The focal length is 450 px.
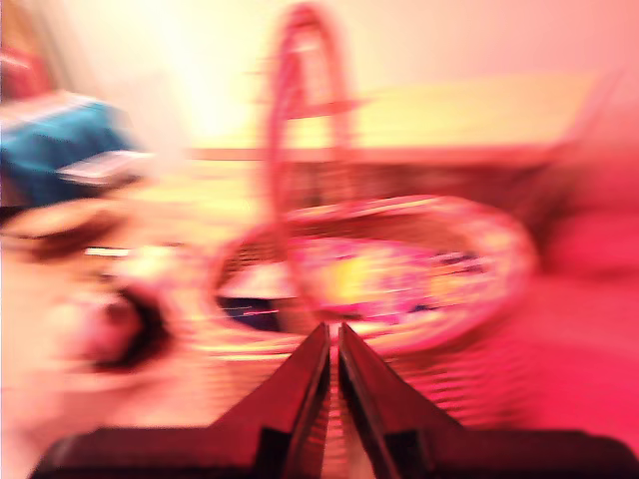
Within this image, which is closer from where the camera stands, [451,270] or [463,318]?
[463,318]

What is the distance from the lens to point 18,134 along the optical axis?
107.8 cm

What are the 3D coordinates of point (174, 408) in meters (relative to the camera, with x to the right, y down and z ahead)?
(-0.128, 0.144, 0.388)

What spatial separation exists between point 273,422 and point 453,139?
1.243 ft

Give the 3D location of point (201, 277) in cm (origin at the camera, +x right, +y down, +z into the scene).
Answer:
(-8.6, 2.7, 31.4)

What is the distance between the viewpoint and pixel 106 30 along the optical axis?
1.224m

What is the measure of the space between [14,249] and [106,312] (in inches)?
20.68

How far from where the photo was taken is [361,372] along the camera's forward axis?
3.88 inches

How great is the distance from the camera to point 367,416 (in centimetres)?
8.4

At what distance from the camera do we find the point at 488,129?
41.7 cm

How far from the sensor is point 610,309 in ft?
1.192

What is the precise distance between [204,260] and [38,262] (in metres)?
0.577

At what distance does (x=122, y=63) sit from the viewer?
1.247 meters

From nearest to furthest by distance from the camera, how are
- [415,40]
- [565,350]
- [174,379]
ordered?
1. [565,350]
2. [174,379]
3. [415,40]

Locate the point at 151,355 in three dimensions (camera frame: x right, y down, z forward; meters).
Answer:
(-0.176, 0.118, 0.461)

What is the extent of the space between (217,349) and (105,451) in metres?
0.208

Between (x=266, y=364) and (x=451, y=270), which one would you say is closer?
(x=266, y=364)

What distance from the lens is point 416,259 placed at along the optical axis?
0.312 meters

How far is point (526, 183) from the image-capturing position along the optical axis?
1.455 ft

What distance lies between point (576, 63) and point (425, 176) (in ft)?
1.128

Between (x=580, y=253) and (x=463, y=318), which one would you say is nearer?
(x=463, y=318)

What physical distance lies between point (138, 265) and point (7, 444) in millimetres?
198

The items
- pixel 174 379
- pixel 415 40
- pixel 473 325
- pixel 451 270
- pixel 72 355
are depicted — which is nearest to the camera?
pixel 473 325
